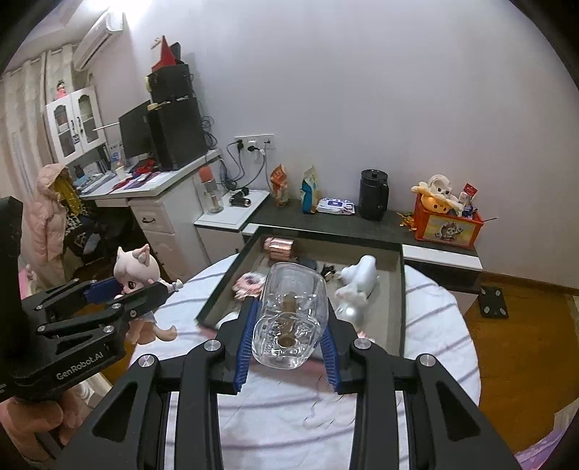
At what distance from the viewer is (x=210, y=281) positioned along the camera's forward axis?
41.7 cm

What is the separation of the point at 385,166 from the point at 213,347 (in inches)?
44.69

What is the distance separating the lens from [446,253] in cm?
81.1

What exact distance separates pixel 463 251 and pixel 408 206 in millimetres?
388

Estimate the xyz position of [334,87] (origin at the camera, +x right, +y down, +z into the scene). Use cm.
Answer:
(22.7, -74.5, 82.1)

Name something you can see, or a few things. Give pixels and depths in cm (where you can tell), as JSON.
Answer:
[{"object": "dark open box", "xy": [402, 296], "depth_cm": 29.3}, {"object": "clear glass bottle", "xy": [291, 318]}]

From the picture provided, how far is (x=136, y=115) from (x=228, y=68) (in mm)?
734

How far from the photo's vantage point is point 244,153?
120.4cm

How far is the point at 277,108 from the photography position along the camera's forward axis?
98.3cm

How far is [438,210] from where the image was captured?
76.3 centimetres

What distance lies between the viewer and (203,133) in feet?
3.680

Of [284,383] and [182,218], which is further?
[182,218]

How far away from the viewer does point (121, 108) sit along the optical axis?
3.990 ft

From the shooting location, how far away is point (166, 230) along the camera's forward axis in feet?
3.388

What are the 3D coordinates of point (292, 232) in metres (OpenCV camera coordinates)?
(0.015, -0.030, 0.429)

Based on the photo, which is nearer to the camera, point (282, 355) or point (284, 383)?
point (282, 355)

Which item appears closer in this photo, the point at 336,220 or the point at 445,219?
the point at 445,219

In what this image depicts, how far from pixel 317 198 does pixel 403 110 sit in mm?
648
